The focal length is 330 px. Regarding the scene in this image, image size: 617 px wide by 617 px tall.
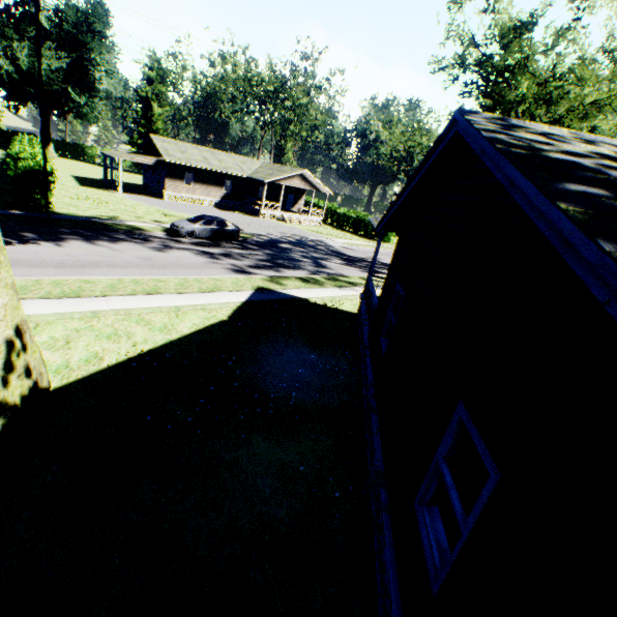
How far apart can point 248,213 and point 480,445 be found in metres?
42.9

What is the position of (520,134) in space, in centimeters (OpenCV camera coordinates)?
(233, -193, 368)

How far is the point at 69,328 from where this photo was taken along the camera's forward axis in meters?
9.65

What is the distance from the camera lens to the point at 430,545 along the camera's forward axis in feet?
12.3

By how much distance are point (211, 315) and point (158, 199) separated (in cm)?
3156

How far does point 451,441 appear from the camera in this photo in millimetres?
3804

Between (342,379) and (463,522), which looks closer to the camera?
(463,522)

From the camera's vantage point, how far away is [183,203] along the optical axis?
3897 centimetres

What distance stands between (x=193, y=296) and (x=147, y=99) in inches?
2450

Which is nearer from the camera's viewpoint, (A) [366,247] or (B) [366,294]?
(B) [366,294]

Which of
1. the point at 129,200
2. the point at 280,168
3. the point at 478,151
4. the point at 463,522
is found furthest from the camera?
the point at 280,168

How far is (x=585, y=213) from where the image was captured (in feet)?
5.99

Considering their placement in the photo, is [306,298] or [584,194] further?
[306,298]

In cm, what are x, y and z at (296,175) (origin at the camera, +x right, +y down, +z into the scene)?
(-158, -1680, 4137)

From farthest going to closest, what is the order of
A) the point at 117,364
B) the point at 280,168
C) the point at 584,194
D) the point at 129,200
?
the point at 280,168
the point at 129,200
the point at 117,364
the point at 584,194

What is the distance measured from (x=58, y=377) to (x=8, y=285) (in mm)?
2869

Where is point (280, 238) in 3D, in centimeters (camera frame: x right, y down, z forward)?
(-269, -649, 3042)

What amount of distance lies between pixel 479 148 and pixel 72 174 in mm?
53215

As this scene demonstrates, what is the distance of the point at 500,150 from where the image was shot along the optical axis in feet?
9.19

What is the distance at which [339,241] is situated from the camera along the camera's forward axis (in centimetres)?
3598

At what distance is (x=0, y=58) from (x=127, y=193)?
35887mm

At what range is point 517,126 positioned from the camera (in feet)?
13.4

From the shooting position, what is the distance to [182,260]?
18.1m
